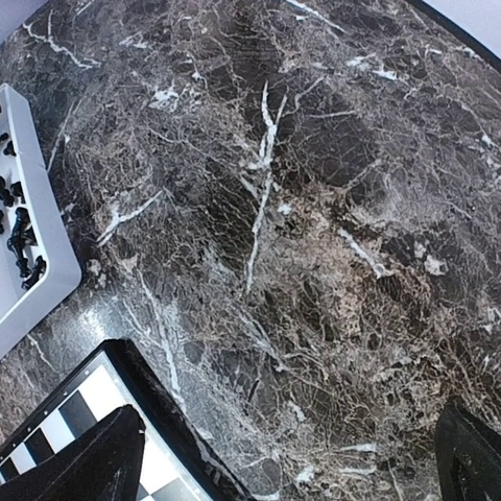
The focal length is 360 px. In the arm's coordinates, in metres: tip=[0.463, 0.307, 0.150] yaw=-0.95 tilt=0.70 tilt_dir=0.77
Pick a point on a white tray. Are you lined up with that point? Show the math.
White tray: pixel (1, 312)
Spot straight below the gripper: (315, 381)
Gap right in the picture: about -0.262 m
Gap up in the picture: about 0.035 m
Picture right, in the arm's axes = (cos(yaw), sin(yaw)) = (cos(-0.95), sin(-0.95)) = (0.582, -0.813)
Picture up, in the arm's axes = (-sin(yaw), cos(yaw)) = (0.813, 0.582)
Move = gap right * picture right + gap up * picture up = -0.262 * (0.582, -0.813) + 0.035 * (0.813, 0.582) = (-0.124, 0.233) m
Target = tip + move = (0.463, 0.307) + (-0.124, 0.233) = (0.339, 0.540) m
Length of the move = sqrt((-0.124)^2 + 0.233^2) = 0.264 m
Lined up (within 0.02 m)? 0.264 >= 0.02, so no
